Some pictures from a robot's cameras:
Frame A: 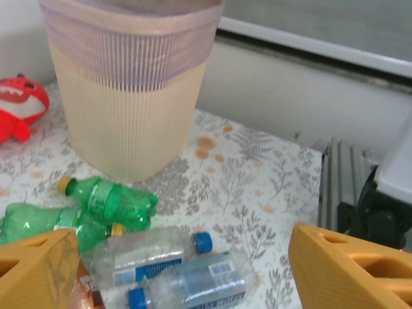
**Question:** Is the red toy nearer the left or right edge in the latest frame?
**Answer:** left

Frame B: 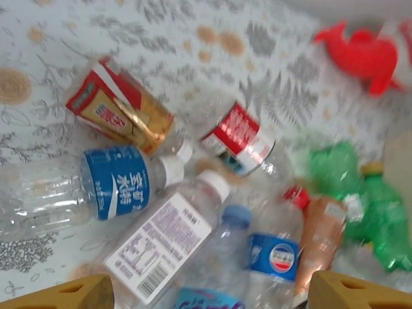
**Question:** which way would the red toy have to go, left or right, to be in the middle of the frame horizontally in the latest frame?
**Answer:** left

